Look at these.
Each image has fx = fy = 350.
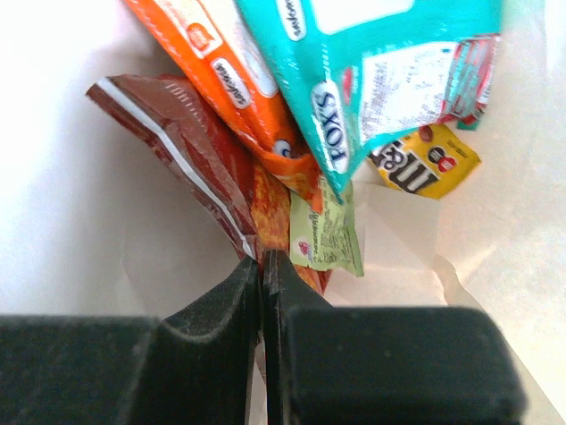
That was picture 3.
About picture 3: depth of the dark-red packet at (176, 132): 12.4 cm.
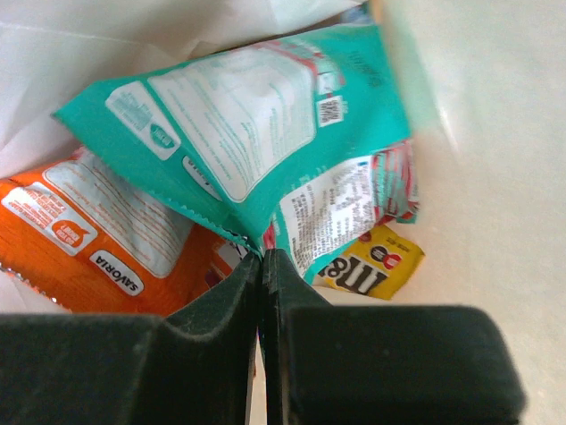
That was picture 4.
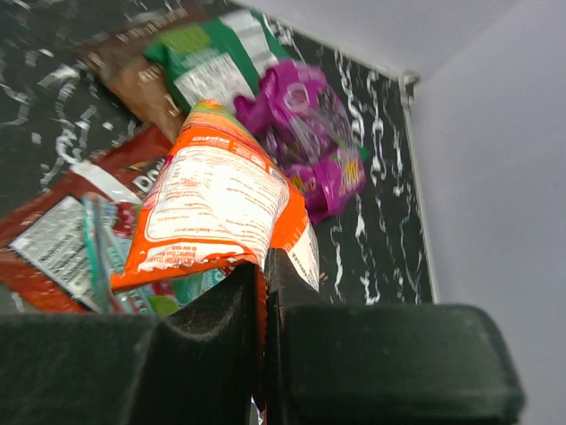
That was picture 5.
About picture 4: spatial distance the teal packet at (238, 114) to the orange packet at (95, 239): 7.7 cm.
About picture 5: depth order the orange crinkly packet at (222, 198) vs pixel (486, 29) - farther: Pixel (486, 29).
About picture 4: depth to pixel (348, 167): 18.6 cm.
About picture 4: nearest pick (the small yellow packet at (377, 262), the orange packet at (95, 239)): The orange packet.
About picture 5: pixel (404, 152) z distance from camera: 53.4 cm.
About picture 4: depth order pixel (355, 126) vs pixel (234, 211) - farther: Pixel (355, 126).
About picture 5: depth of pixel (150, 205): 11.4 cm.
